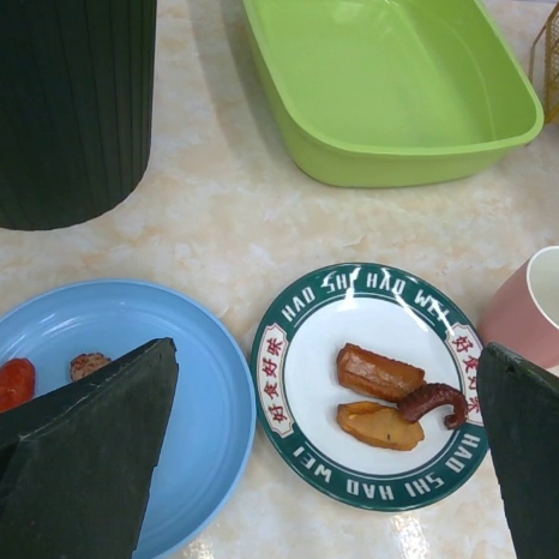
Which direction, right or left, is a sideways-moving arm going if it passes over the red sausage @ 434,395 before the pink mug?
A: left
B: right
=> B: right
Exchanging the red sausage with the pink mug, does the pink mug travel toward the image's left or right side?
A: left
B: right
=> A: left
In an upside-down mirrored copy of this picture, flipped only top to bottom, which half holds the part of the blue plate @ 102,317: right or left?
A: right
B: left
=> B: left
